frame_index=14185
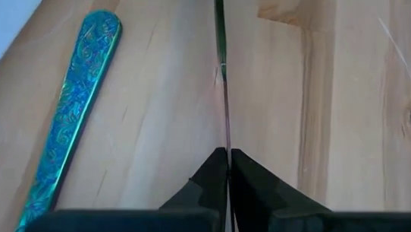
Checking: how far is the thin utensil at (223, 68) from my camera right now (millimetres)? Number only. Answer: 124
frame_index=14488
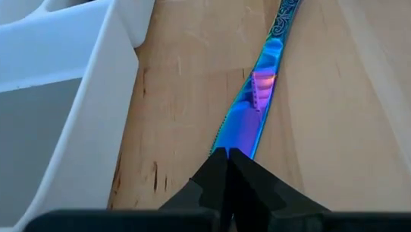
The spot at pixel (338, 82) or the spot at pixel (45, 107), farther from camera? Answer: spot at pixel (45, 107)
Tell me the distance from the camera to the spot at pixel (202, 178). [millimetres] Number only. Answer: 76
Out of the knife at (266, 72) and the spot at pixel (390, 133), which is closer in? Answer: spot at pixel (390, 133)
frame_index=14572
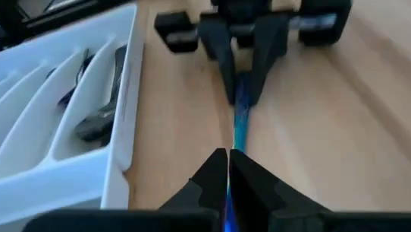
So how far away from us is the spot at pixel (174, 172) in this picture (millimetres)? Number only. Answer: 205
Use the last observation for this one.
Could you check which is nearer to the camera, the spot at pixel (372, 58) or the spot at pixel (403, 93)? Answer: spot at pixel (403, 93)
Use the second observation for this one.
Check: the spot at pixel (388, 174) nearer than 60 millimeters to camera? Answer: no
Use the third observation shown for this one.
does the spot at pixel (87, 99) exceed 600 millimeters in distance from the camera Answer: no
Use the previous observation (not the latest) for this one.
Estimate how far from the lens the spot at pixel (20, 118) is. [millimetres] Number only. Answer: 162
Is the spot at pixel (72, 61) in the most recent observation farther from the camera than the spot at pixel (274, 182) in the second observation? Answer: yes
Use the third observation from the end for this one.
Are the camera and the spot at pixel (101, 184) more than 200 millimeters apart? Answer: no
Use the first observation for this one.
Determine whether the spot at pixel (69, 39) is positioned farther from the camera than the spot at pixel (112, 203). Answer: yes
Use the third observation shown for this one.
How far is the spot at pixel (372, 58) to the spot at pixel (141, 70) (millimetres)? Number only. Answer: 260
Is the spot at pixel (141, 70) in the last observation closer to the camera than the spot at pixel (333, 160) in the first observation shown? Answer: no
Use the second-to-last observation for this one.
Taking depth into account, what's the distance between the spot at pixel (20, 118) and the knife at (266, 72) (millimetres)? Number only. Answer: 157
